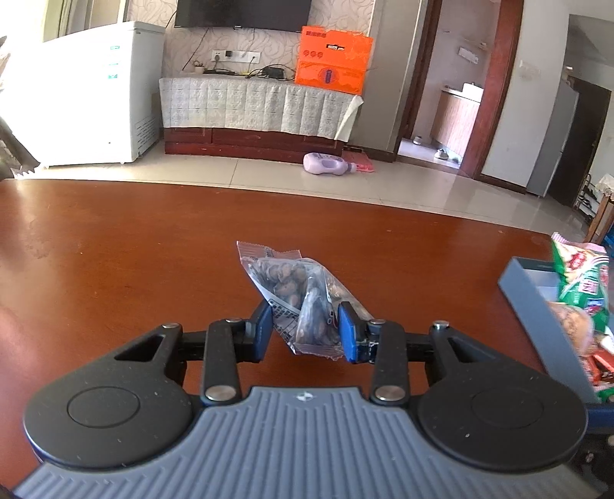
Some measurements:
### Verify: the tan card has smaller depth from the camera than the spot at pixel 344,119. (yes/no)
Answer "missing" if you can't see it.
missing

